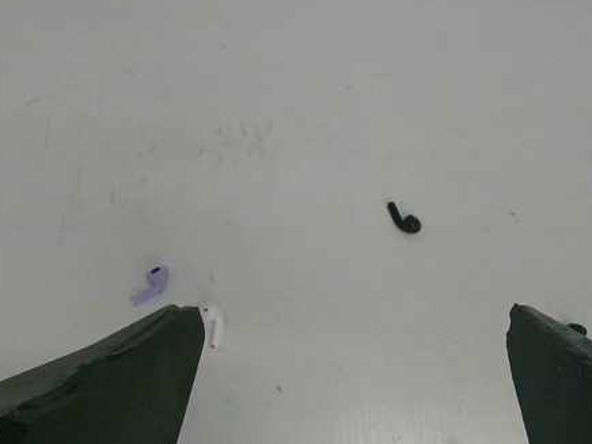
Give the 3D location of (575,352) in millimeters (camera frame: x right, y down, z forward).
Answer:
(55, 26, 98)

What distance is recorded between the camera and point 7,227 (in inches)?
15.39

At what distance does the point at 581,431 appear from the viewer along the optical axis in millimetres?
92

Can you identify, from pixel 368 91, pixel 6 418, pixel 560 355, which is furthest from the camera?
pixel 368 91

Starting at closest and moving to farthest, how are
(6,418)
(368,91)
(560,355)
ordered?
1. (6,418)
2. (560,355)
3. (368,91)

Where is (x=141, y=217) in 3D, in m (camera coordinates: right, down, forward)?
(-0.111, -0.003, 0.402)

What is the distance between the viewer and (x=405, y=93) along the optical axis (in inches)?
18.33

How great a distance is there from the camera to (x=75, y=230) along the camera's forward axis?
394mm

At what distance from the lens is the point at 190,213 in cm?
40.6

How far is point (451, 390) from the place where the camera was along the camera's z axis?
36.9 cm

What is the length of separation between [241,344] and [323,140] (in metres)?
0.177

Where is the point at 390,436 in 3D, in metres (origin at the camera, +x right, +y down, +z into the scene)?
(0.065, 0.148, 0.354)

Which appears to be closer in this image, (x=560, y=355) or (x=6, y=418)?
(x=6, y=418)

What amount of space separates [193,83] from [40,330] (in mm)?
221

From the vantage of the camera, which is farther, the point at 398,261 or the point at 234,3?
the point at 234,3

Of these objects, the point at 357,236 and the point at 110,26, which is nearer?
the point at 357,236

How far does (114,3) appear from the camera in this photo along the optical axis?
1.557ft

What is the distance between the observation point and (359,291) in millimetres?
393

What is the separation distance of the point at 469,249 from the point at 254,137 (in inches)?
7.60

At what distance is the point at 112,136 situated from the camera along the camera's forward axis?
42.5cm

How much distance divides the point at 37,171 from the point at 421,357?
12.26 inches

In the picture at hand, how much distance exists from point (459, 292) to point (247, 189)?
18.1 cm

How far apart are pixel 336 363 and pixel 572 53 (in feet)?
1.252
